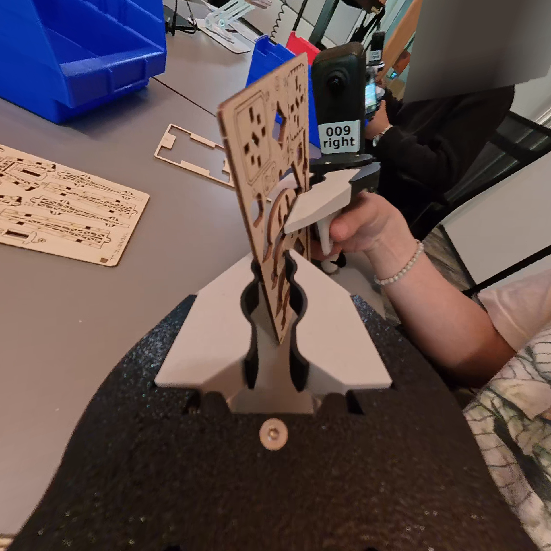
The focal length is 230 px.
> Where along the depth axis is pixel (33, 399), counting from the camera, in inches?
4.5
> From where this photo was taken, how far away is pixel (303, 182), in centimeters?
15.6
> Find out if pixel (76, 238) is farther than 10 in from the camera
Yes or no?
no
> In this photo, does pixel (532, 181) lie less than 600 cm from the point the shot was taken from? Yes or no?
yes
